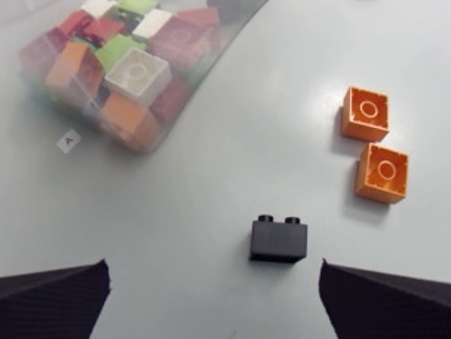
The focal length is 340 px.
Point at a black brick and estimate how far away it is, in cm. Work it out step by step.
Location: (279, 237)
Edge pixels: (251, 237), (306, 240)
Span in pixels = √((306 − 251)² + (240 − 237)²) = 55 px
Real span ≈ 3.1 cm
Depth = focal length × real span / span in pixels = 340 × 3.1 / 55 = 19.2 cm
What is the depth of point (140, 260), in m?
0.21
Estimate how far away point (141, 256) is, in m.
0.21
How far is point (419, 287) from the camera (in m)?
0.07
